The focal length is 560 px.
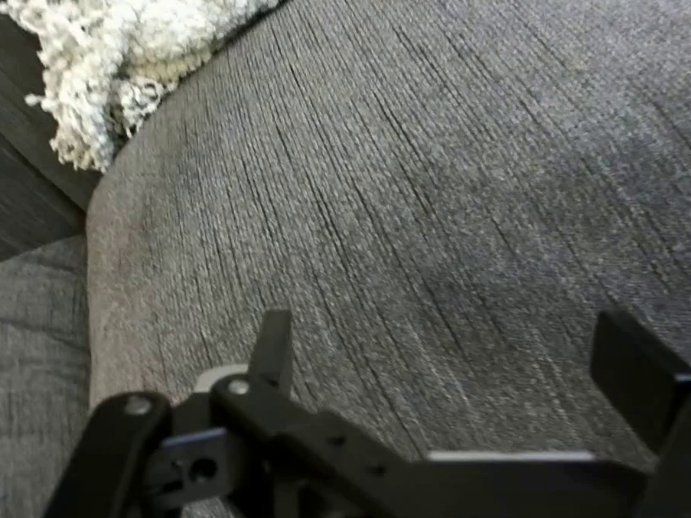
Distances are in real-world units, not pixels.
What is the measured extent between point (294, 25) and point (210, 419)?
0.383m

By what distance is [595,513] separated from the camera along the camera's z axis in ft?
0.275

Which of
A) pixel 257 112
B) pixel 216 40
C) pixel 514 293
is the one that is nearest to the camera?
pixel 514 293

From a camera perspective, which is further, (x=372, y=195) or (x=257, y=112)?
(x=257, y=112)

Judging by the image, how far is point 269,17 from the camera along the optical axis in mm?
458

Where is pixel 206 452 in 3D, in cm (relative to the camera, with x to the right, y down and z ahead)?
(-2.8, 3.9, 11.2)

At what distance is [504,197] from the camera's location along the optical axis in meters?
0.290

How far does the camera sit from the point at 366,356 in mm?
283

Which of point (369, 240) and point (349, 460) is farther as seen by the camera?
point (369, 240)

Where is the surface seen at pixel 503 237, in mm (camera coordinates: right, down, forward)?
(79, -11, 282)

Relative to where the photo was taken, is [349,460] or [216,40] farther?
[216,40]

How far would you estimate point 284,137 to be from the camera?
368mm

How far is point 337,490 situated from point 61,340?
1.745 ft

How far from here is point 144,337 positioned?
359 mm

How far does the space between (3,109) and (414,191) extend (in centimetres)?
46.7

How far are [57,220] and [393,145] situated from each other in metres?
0.458

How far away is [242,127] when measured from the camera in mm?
395

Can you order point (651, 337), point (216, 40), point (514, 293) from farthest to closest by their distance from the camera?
point (216, 40) → point (514, 293) → point (651, 337)

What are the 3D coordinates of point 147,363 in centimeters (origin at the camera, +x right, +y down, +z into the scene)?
(-12.4, 6.5, 34.9)

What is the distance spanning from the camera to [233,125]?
40.0 cm

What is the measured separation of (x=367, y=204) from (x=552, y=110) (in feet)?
0.362

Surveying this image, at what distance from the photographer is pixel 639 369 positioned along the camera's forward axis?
13.6 cm

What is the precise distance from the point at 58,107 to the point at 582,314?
50.1cm
